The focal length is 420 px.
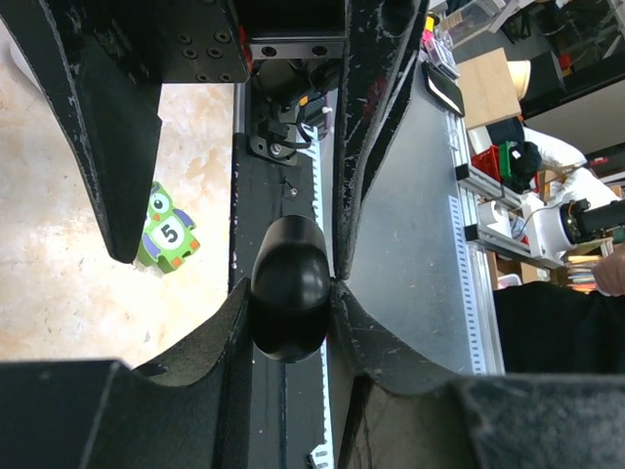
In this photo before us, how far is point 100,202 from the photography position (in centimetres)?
13.6

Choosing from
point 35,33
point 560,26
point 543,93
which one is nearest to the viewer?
point 35,33

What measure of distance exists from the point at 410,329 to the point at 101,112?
0.55 metres

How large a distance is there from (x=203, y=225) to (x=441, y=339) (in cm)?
43.3

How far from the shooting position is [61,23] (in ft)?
0.37

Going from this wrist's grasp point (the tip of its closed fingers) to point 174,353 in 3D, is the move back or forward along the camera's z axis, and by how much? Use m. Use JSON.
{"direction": "back", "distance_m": 0.067}

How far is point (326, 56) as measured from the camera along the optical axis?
166 mm

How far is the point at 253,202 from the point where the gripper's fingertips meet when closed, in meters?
0.32

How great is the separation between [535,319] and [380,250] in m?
0.55

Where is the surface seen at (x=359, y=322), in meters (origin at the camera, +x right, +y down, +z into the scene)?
(0.011, 0.021, 0.102)

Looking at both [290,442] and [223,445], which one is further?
[290,442]

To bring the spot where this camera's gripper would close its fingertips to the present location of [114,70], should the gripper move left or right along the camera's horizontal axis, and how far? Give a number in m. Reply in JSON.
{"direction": "left", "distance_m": 0.059}

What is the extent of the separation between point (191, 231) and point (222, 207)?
0.05 m

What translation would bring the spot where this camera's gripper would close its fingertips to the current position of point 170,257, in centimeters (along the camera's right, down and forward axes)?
(-11.3, 0.0, 20.3)

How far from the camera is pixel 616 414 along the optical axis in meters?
0.03

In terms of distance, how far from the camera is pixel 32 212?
301 millimetres

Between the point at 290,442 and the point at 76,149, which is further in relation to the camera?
the point at 290,442

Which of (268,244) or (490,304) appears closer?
(268,244)

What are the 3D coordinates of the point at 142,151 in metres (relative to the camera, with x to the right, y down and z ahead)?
(-0.065, -0.031, 0.158)

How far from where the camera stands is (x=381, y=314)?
1.858ft

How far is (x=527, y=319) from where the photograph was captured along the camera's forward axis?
3.124ft

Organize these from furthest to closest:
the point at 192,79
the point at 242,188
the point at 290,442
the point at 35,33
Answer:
the point at 242,188 → the point at 290,442 → the point at 192,79 → the point at 35,33

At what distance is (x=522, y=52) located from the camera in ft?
16.01

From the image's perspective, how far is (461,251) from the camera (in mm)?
778

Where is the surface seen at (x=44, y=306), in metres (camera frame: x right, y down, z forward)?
(-0.192, 0.052, 0.292)

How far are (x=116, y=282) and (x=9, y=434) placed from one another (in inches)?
13.13

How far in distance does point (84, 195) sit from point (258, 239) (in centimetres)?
17.6
